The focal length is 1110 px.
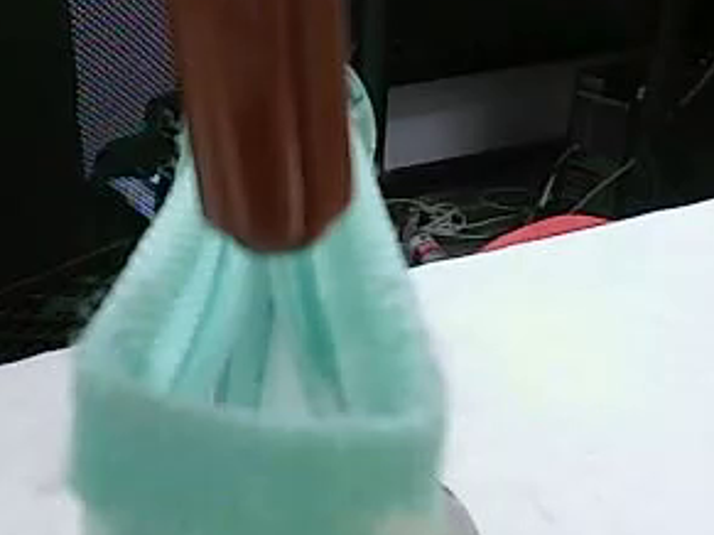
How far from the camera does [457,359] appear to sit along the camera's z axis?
55.2 centimetres

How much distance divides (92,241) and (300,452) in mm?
695

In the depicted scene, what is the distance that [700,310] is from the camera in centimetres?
59.9

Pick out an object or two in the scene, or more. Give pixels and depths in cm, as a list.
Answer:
- red-brown shaft (249, 11): 8.4 cm

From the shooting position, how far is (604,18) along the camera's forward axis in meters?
2.67

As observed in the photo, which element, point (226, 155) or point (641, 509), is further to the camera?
point (641, 509)

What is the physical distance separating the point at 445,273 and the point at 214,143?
55.6 cm

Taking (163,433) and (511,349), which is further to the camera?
(511,349)

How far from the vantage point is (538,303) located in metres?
0.61

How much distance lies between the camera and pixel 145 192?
770 mm

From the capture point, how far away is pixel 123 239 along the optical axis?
77.7 centimetres

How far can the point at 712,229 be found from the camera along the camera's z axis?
0.69 metres

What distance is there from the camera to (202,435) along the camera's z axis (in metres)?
0.09

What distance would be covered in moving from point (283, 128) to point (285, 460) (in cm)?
2.7

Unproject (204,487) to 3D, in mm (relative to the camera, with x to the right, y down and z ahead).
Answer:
(-13, 18, 91)

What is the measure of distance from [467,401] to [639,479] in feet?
0.28

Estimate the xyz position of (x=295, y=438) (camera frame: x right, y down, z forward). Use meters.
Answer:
(-0.005, 0.014, 0.091)
